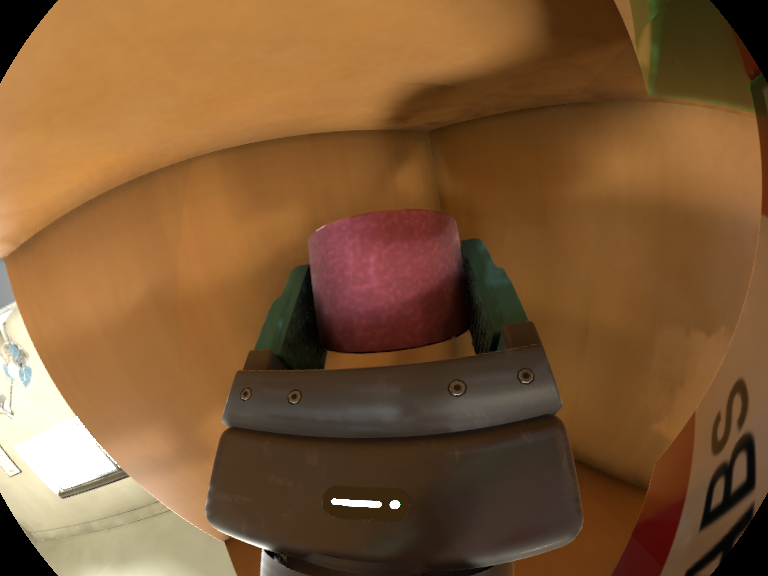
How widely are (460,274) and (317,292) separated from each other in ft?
0.195

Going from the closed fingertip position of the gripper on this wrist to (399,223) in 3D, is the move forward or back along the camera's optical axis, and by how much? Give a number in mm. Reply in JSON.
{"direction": "back", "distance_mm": 41}

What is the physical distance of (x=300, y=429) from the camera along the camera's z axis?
0.190ft

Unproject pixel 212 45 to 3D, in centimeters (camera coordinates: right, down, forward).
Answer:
(-3.8, -5.3, 3.0)

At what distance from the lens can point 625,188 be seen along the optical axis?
97 mm

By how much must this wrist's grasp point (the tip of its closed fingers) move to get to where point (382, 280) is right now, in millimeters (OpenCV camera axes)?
(-3, 1, -42)

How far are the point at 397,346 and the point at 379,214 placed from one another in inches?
1.83

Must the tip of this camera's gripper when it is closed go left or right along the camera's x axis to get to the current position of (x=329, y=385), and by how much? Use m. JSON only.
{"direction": "left", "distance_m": 0.018}

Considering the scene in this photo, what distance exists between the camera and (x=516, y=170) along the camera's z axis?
0.499ft

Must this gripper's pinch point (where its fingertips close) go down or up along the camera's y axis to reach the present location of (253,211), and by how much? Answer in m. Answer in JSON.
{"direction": "up", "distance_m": 0.040}

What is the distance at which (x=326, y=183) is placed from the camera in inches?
6.10

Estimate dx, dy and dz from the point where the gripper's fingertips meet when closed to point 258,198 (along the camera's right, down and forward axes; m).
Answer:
(-0.074, -0.047, 0.000)

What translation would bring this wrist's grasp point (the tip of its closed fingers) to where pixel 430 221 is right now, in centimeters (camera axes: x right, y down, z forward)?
(1.4, -2.1, -3.7)

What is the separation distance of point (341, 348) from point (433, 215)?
61mm

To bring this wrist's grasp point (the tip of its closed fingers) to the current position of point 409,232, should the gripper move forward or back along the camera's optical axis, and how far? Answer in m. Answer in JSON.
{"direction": "back", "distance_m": 0.040}

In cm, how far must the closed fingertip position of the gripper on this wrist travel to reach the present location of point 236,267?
8.7

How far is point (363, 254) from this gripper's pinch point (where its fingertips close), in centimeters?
4.3

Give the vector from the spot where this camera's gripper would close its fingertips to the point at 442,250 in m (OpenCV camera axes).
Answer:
(0.019, -0.011, -0.035)

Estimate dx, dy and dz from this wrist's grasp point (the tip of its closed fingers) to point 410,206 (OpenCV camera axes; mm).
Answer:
(18, -61, 69)

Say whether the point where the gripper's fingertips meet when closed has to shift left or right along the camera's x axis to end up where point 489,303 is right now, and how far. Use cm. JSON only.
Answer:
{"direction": "right", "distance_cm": 3.3}
